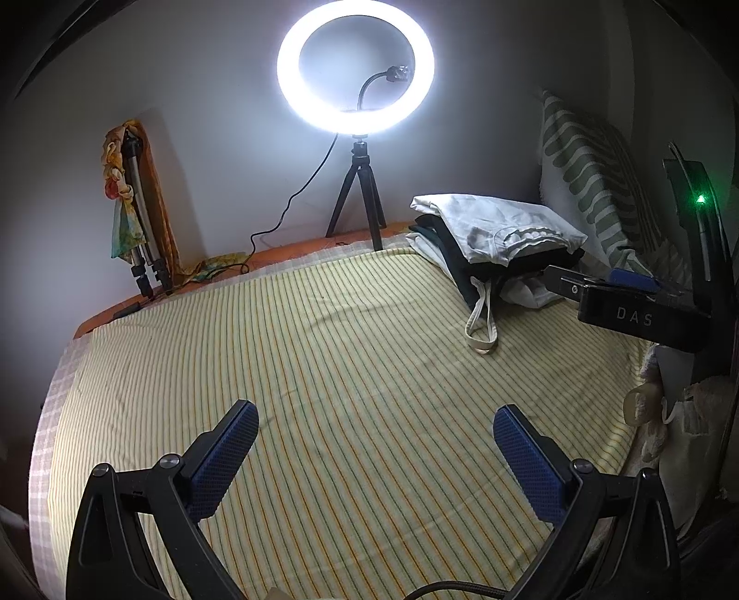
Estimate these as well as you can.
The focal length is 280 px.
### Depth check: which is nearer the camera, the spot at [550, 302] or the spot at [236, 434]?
the spot at [236, 434]

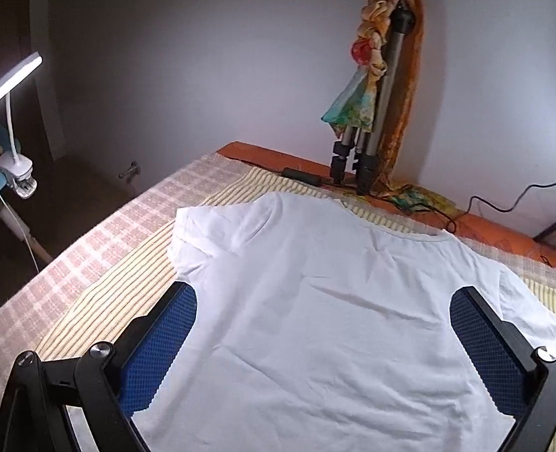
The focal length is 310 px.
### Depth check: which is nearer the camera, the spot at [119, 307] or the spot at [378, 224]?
the spot at [119, 307]

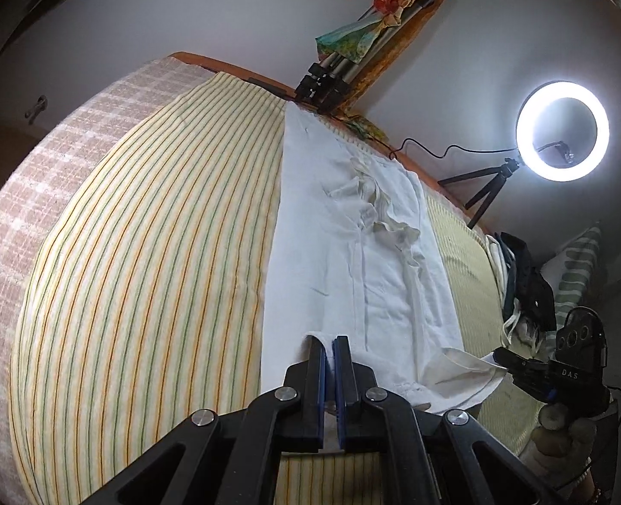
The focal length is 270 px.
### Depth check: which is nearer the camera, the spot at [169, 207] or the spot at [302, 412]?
the spot at [302, 412]

